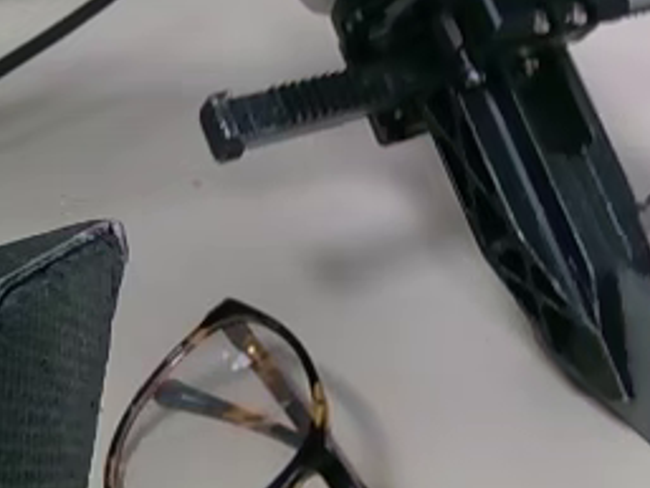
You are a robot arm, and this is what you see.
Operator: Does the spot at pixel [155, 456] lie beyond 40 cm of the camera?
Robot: no
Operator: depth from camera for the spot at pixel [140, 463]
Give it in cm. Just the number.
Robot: 20.0
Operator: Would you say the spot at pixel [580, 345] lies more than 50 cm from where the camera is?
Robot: no
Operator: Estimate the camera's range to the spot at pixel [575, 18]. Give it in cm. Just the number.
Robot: 20.3
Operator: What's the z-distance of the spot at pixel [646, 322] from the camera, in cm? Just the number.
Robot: 19.7
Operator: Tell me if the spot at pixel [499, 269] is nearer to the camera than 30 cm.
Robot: yes
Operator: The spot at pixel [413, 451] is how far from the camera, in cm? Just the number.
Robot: 20.2
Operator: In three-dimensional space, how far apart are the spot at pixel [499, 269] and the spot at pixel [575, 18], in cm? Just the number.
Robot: 5.6
